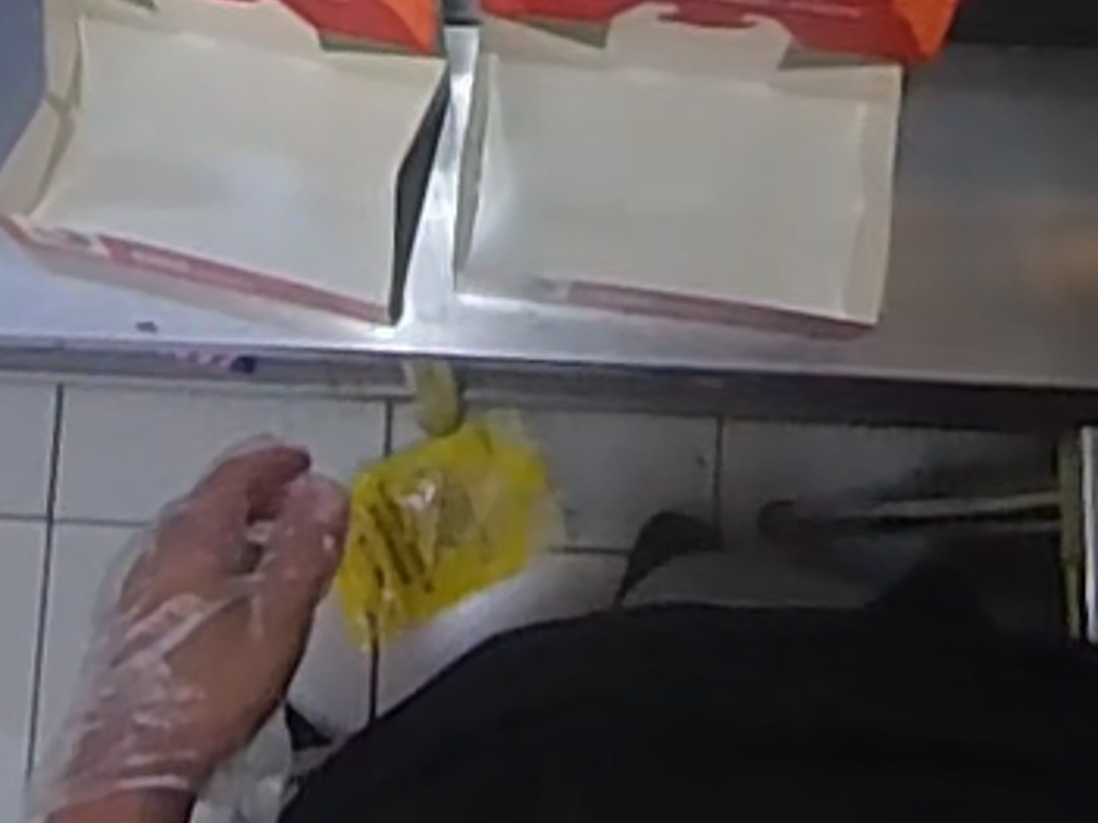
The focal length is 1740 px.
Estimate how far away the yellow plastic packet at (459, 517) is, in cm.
158.1
